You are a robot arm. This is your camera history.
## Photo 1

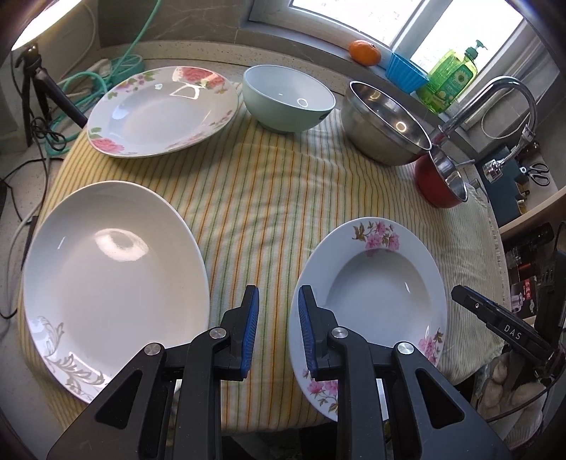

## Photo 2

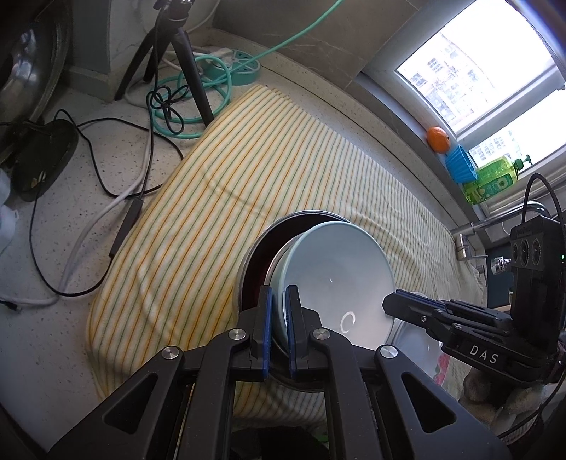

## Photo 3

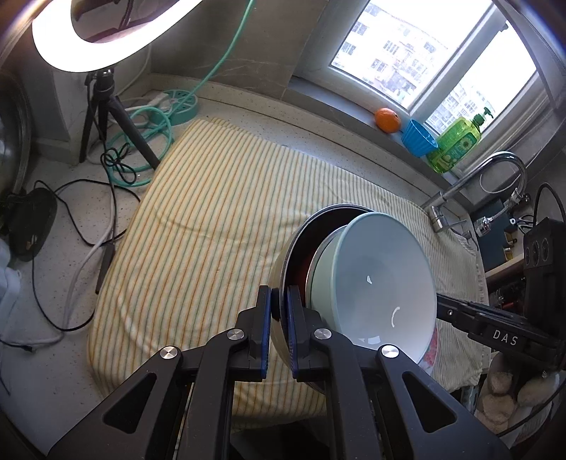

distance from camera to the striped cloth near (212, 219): 274 millimeters
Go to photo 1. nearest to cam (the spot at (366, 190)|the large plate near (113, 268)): the large plate near (113, 268)
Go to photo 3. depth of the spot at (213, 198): 288 millimeters
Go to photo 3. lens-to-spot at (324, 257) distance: 109 millimeters
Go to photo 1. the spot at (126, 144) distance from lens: 168 millimeters
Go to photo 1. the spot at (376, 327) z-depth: 185 millimeters
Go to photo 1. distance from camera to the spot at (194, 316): 135 millimeters
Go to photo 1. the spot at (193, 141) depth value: 171 millimeters
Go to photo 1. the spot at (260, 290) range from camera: 175 millimeters
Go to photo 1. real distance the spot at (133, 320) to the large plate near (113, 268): 46 millimeters
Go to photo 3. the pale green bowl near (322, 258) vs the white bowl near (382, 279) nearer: the pale green bowl
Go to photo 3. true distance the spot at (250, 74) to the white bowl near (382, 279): 490 millimeters
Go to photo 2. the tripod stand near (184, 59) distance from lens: 170 millimeters
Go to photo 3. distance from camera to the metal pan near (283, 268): 120 millimeters
